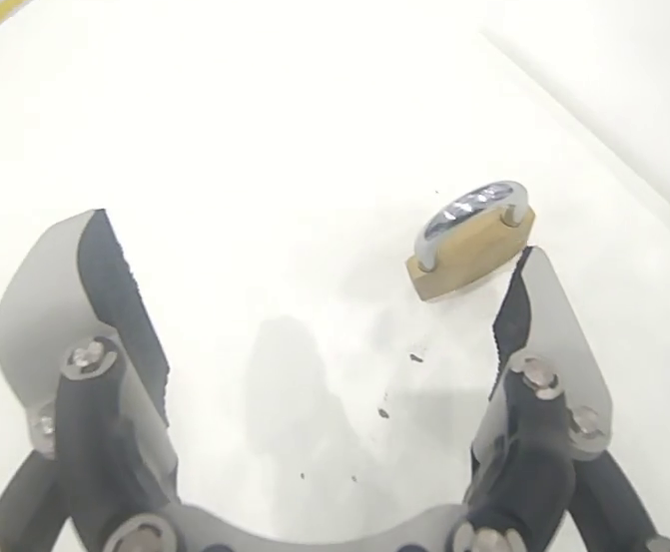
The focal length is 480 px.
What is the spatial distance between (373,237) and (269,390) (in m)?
0.075

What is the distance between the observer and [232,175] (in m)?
0.224

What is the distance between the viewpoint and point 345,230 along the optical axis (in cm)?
20.2

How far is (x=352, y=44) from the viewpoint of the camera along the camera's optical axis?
22.8cm

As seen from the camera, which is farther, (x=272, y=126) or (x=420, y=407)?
(x=272, y=126)

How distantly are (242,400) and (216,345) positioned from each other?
0.026 meters

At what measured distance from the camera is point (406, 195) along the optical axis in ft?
0.652

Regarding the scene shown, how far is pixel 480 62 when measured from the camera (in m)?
0.207

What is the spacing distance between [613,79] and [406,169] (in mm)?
91

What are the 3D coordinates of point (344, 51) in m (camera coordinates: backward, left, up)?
(-0.227, -0.005, 0.110)

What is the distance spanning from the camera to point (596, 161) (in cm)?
18.3

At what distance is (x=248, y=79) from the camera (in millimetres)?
238

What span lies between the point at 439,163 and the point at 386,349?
8.0cm

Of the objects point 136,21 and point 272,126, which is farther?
point 136,21

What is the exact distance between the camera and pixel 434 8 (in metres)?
0.221

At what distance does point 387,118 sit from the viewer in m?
0.211

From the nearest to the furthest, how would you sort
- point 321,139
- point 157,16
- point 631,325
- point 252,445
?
point 631,325 < point 252,445 < point 321,139 < point 157,16

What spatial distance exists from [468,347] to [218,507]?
0.112 metres

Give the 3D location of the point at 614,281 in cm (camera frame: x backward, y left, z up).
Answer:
(-17.0, -9.9, -0.2)

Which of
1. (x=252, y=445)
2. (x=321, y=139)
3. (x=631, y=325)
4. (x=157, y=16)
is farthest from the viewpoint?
(x=157, y=16)

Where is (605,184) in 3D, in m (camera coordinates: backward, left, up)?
(-0.180, -0.103, 0.035)
